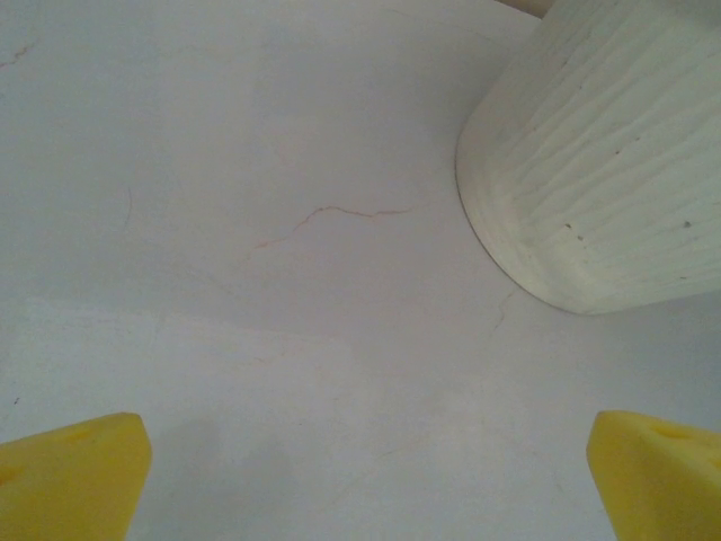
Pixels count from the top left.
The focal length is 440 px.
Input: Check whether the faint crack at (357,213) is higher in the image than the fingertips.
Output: Yes.
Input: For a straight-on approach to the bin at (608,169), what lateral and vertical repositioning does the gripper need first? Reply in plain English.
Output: The move is 0.137 m to the right and 0.015 m up.
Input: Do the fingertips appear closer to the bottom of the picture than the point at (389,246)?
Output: Yes.
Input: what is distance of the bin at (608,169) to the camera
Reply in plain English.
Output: Estimated at 0.249 m.
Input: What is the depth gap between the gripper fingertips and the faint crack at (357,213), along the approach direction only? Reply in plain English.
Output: 0.236 m along the approach axis.
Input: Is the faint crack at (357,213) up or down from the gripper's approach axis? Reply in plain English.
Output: For pointing at the faint crack at (357,213), the required vertical shift in the end effector's frame is down.
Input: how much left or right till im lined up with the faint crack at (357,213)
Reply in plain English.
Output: That's 0.006 m to the left.
